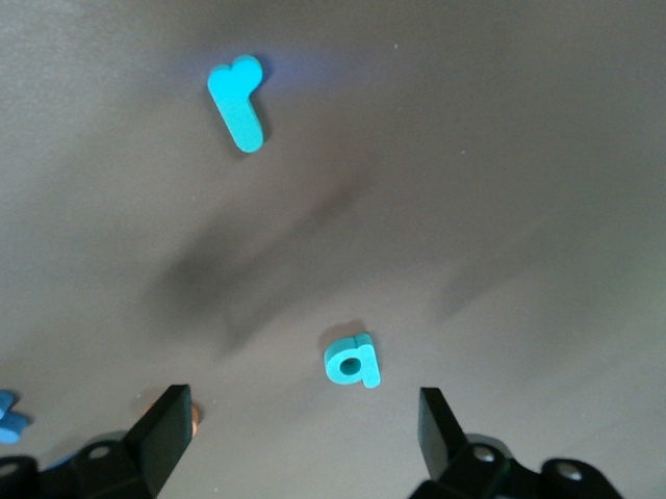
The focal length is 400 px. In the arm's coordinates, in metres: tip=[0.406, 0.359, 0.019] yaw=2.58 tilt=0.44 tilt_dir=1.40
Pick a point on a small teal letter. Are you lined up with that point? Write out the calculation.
Small teal letter: pixel (350, 358)
Spot straight below the gripper: (300, 348)
Error right in the picture: about 0.024 m
Error up in the picture: about -0.010 m
Picture right, in the arm's axes = (cos(yaw), sin(yaw)) = (cos(2.58), sin(2.58)) = (-0.846, 0.533)
Picture up, in the arm's axes = (-sin(yaw), cos(yaw)) = (-0.533, -0.846)
Move = error right * picture right + error up * picture up = 0.024 * (-0.846, 0.533) + (-0.010) * (-0.533, -0.846) = (-0.015, 0.021) m
Target = tip + move = (0.406, 0.359) + (-0.015, 0.021) = (0.391, 0.380) m
Length of the move = sqrt((-0.015)^2 + 0.021^2) = 0.026 m
Lined up (within 0.02 m)? 0.026 >= 0.02, so no
